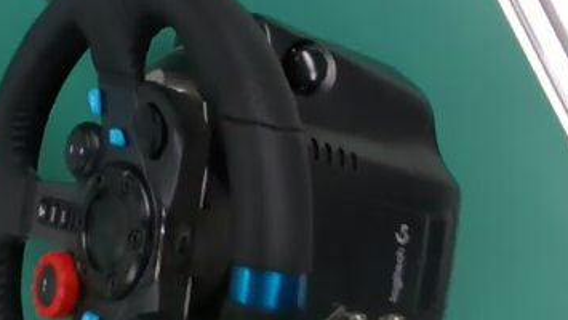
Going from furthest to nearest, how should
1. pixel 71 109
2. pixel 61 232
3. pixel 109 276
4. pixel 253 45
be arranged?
pixel 71 109 → pixel 61 232 → pixel 109 276 → pixel 253 45

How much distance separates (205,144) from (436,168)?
0.182 m

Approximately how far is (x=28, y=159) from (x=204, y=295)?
148 millimetres

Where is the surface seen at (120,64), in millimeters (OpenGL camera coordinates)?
(-82, 48, -358)

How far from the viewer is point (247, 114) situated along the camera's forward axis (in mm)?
276

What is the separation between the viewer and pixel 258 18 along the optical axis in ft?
1.309

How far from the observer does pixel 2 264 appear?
431mm

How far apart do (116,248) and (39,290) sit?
0.064 metres

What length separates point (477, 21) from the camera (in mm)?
542

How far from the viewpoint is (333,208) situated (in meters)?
0.396

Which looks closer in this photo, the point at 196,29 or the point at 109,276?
the point at 196,29

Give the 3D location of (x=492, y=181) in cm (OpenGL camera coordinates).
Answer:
(15.4, -1.6, -54.5)

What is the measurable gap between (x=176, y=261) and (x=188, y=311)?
28mm

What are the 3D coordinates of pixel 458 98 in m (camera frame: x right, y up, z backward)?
(0.129, 0.046, -0.543)

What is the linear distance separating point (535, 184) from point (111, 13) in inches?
13.57

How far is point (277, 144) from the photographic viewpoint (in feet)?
0.895

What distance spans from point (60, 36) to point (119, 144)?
0.258 feet

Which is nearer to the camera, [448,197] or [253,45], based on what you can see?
[253,45]

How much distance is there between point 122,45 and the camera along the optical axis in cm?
35.6

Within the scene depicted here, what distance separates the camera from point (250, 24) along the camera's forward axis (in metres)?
0.300

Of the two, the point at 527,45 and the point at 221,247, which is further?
the point at 527,45

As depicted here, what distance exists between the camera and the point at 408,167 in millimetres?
442

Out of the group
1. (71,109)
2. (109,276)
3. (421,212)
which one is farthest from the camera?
(71,109)
